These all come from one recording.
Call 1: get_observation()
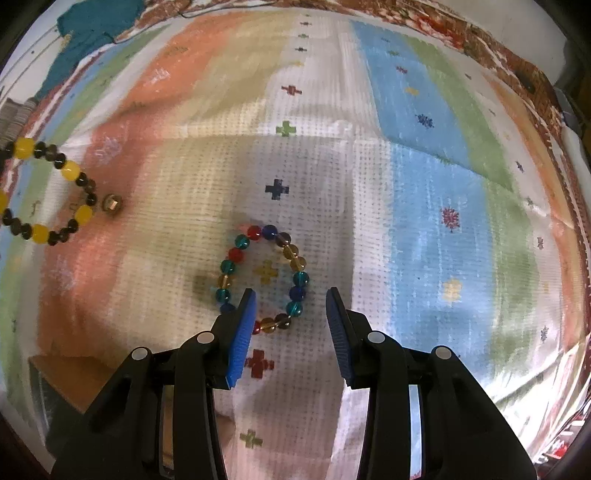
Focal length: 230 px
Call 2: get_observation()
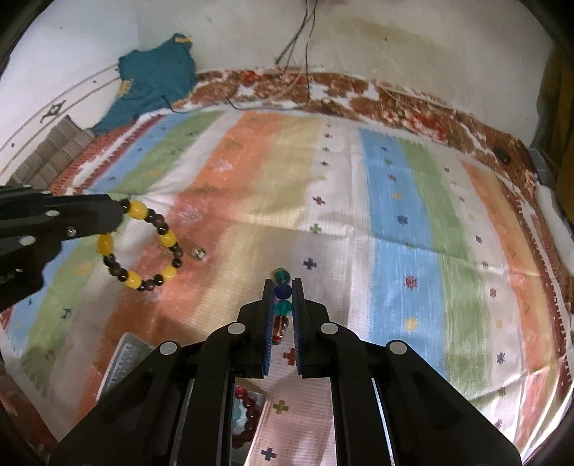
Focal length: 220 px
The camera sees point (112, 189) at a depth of 0.354 m.
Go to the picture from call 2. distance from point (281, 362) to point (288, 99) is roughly 0.707 m
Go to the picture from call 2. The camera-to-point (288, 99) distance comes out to 0.620 m.
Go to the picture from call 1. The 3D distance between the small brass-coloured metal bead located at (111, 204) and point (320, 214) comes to 0.176 m.
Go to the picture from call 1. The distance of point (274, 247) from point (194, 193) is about 0.073 m.
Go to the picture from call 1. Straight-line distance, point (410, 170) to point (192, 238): 0.174 m.
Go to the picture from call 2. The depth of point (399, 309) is 0.237 m.
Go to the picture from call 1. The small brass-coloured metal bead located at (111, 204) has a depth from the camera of 0.147 m.
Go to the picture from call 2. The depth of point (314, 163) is 0.406 m.
